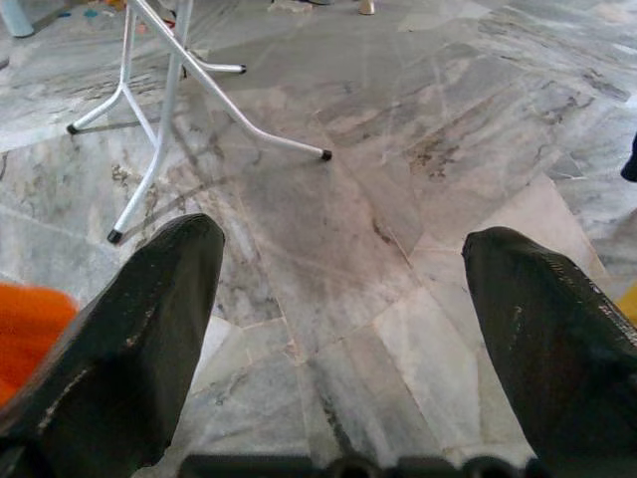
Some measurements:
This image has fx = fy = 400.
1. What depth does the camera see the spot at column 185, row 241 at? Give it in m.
0.079 m.
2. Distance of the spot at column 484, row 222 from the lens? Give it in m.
1.011 m.
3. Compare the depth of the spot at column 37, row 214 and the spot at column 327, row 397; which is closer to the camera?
The spot at column 327, row 397.
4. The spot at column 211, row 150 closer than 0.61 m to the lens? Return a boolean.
False
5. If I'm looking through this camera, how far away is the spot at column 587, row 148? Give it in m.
1.177 m.
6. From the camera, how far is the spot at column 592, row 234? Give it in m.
0.988 m.
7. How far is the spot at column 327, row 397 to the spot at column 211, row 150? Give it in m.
0.783 m.
